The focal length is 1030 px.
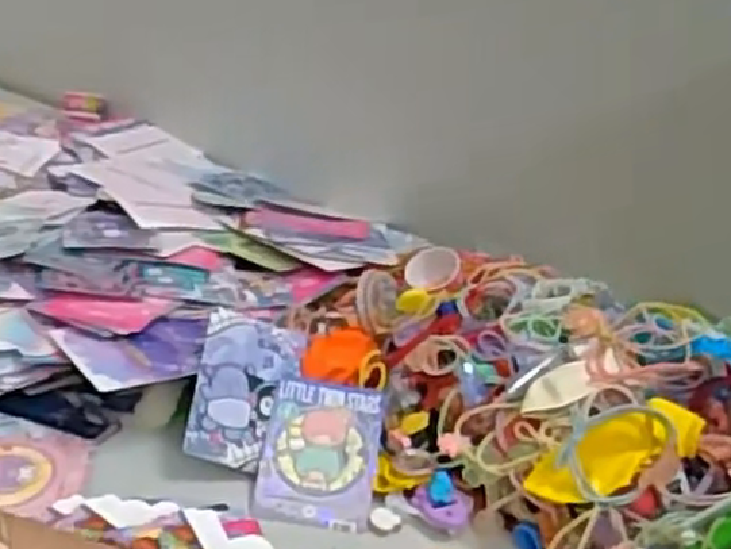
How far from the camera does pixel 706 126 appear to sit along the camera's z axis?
0.67 metres

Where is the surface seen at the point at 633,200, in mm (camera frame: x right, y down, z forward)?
(183, -50, 708)

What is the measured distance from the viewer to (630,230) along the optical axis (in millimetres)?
721

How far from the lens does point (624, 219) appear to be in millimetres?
718

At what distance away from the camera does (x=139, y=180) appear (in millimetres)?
839

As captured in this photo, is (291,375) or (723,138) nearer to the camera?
(291,375)

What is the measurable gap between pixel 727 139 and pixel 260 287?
1.057ft

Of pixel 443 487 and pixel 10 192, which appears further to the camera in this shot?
pixel 10 192

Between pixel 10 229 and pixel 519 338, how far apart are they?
0.35 metres

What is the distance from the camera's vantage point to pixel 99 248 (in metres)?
0.68

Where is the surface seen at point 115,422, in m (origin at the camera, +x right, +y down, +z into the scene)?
(-0.145, 0.086, 0.600)

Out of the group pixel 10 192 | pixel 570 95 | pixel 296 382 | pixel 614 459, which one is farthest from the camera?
pixel 10 192

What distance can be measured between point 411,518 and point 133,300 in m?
0.22

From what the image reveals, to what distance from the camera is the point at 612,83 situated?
0.65m

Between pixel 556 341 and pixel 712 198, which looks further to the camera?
pixel 712 198

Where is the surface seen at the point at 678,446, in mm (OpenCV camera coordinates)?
(155, 85, 512)

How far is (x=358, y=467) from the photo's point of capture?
57.1cm

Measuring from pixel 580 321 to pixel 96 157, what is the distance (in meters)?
0.46

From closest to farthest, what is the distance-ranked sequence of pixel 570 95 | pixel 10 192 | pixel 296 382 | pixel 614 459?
pixel 614 459, pixel 296 382, pixel 570 95, pixel 10 192

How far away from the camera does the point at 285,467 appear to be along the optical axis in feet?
1.86

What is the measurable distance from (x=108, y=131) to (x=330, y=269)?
1.100 ft

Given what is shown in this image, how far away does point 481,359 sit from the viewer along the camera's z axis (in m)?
0.61

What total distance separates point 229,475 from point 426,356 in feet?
0.45
